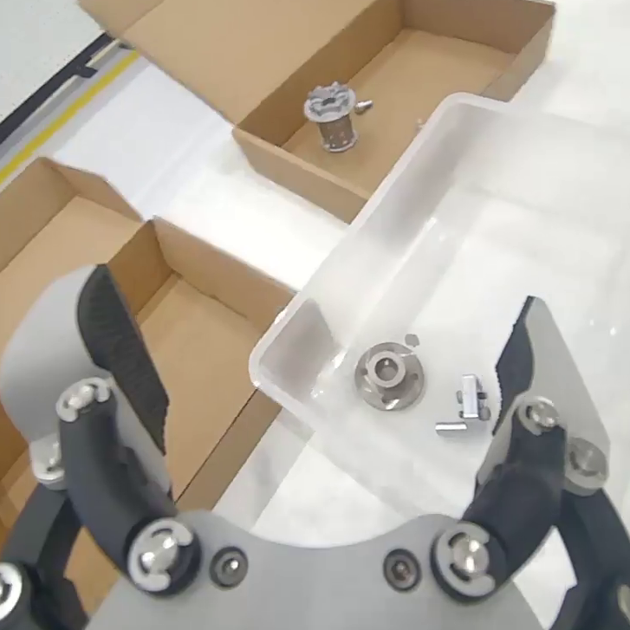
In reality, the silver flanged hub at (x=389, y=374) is 5.6 cm wide.
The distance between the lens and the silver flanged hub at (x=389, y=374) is 34.3 cm.
